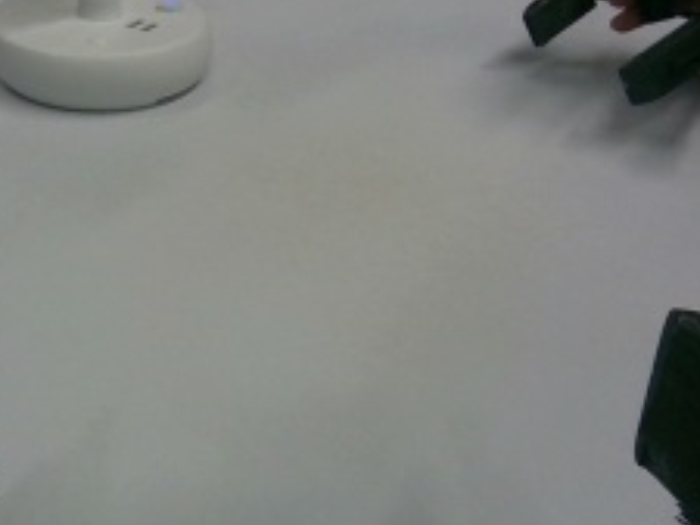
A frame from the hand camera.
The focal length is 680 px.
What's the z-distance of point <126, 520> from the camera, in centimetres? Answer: 15.5
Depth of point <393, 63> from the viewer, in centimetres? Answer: 41.8
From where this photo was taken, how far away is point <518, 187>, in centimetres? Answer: 31.7
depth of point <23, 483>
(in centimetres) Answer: 15.7
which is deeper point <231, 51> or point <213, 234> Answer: point <231, 51>
